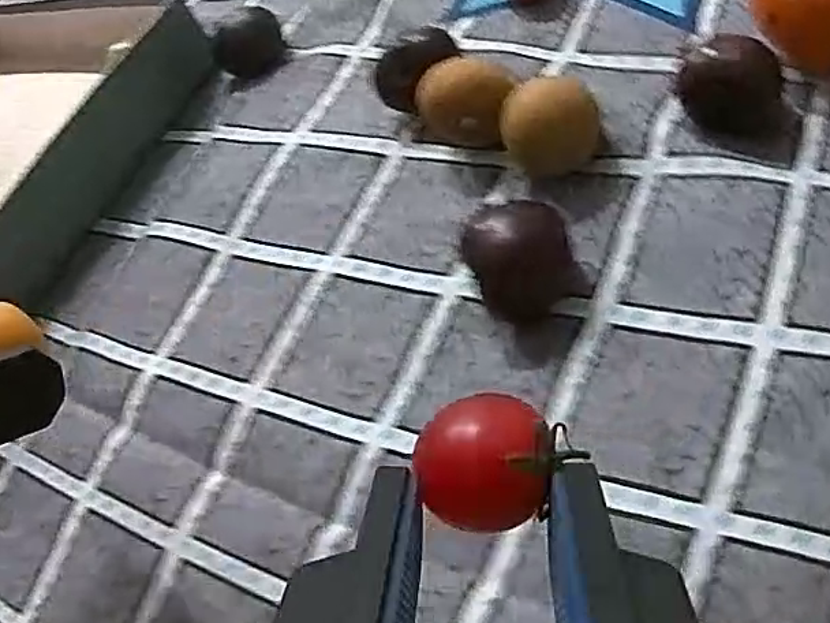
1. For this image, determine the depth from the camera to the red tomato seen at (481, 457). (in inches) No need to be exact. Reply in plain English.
The red tomato seen at (481, 457) sits 5 in from the camera.
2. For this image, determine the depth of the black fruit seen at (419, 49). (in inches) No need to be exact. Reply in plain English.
The estimated depth of the black fruit seen at (419, 49) from the camera is 9 in.
